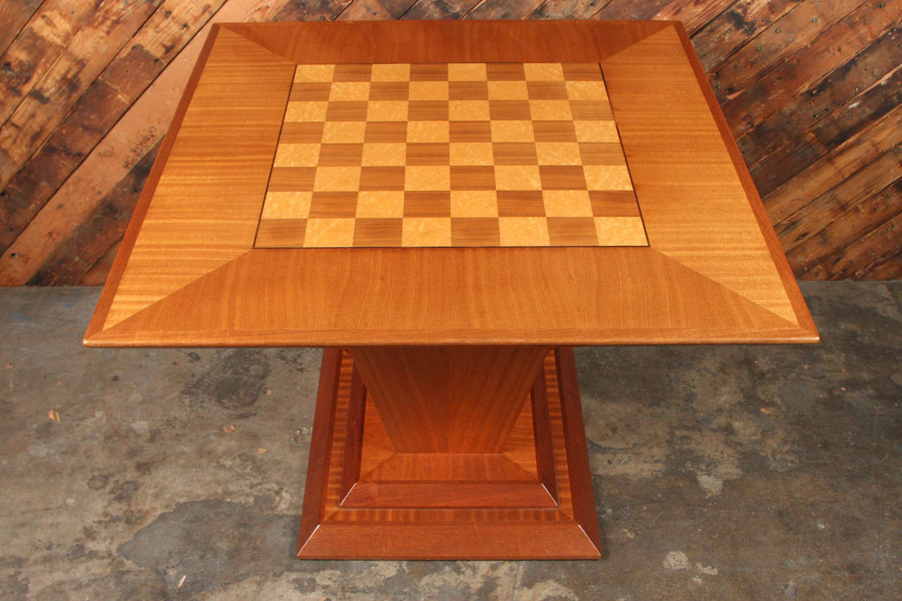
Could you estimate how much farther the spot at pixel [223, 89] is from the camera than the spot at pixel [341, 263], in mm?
252

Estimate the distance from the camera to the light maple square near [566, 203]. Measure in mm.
1105

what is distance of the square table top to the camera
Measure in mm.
1112

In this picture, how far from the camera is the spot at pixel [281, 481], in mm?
1532

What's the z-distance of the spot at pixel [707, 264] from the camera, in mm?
1027

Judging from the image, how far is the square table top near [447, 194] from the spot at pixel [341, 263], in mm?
169

